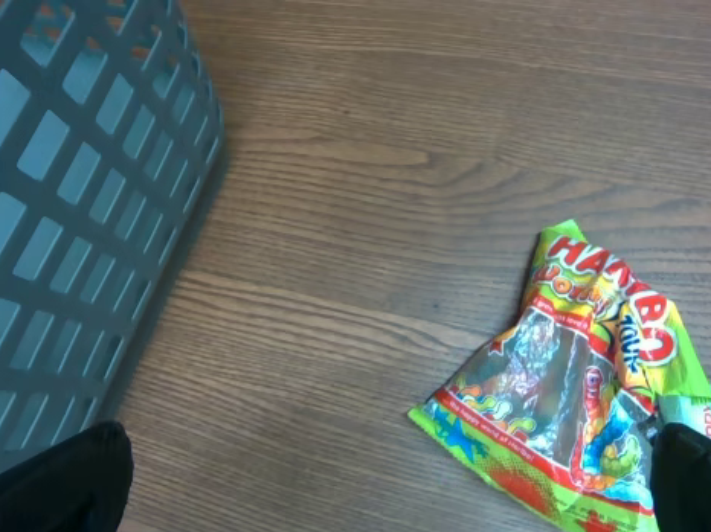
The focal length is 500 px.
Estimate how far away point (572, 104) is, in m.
0.364
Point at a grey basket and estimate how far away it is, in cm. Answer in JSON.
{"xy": [58, 127], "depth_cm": 19.8}
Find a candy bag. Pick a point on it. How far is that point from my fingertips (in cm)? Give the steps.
Where the fingertips would meet: at (381, 451), depth ≈ 9.5 cm
Candy bag: at (540, 412), depth ≈ 26.7 cm
Ahead = object depth - fingertip depth = 26.7 - 9.5 = 17.2 cm
Right of the fingertips ≈ 8.4 cm
Down from the fingertips ≈ 4.0 cm
Total distance = √(ahead² + right² + down²) = √(17.2² + 8.4² + 4.0²) = 19.6 cm
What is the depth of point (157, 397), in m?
0.326
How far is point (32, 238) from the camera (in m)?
0.201
